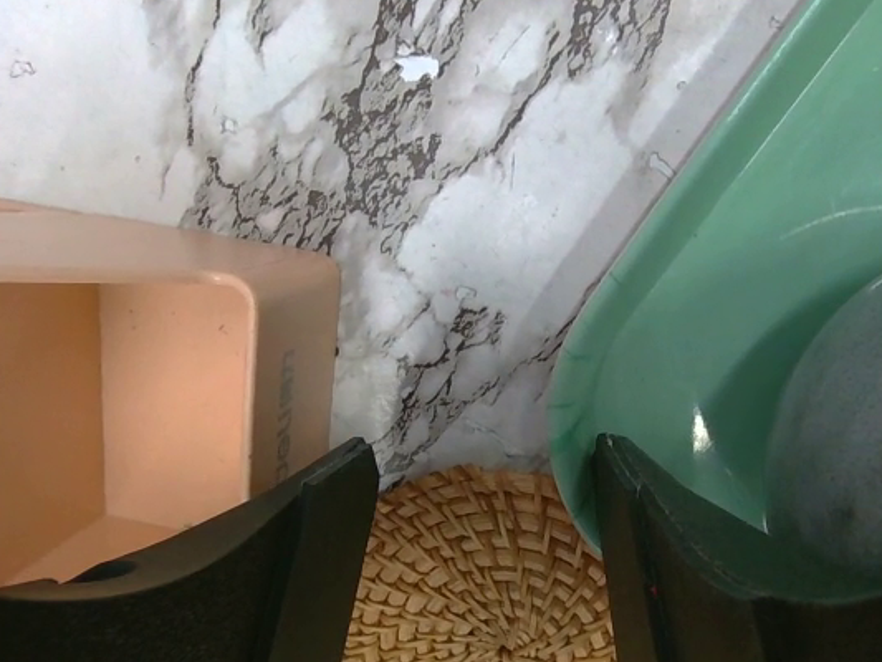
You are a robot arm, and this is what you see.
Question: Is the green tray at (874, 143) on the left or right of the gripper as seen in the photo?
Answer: Right

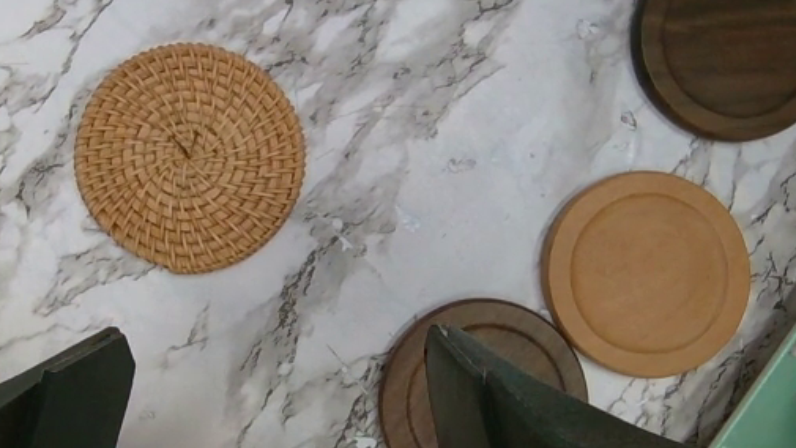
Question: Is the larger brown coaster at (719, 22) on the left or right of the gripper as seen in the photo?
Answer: Right

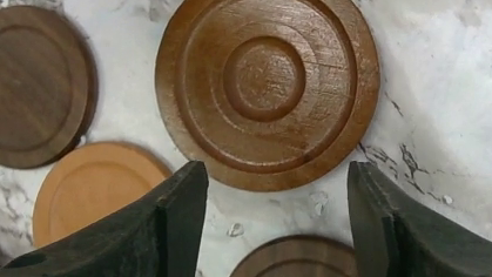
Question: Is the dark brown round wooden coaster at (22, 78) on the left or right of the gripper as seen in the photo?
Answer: Left

